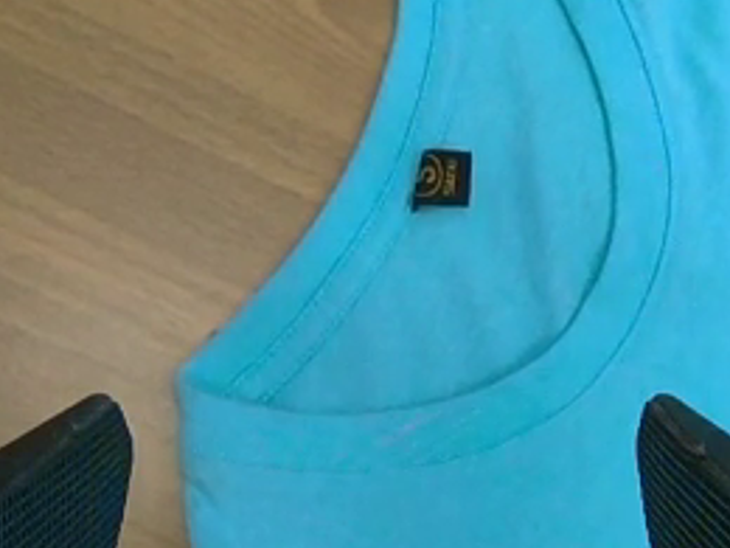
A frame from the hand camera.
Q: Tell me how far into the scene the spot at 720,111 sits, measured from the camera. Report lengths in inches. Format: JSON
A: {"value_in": 13.3}
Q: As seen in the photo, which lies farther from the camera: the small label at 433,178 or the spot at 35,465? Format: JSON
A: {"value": "small label at 433,178"}
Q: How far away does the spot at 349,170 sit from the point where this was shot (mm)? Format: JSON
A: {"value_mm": 318}
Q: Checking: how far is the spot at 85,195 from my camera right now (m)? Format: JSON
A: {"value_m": 0.308}
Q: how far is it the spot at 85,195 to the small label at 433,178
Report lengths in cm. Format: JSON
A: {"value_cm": 9.8}
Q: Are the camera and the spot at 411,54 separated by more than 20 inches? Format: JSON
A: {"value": false}
